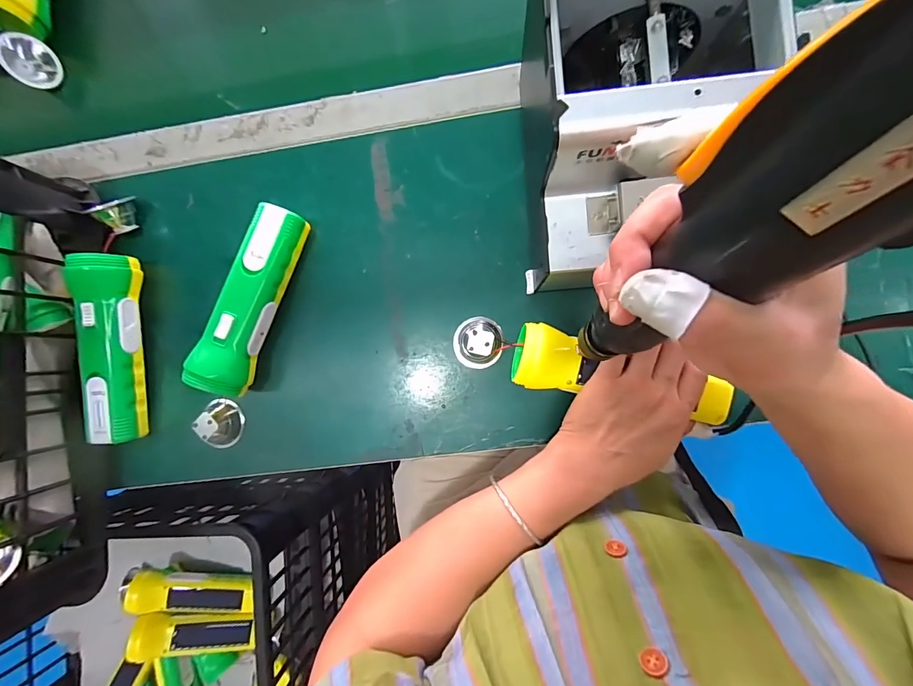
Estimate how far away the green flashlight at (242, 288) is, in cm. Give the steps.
Edge pixels: (293, 212), (208, 393)
Actual size ≈ 17.4 cm
Size in the image = √((293 − 208)² + (393 − 212)²) = 200 px
Focal length ≈ 400 px
Distance = focal length × actual size ÷ size in the image = 400 × 17.4 ÷ 200 = 34.8 cm
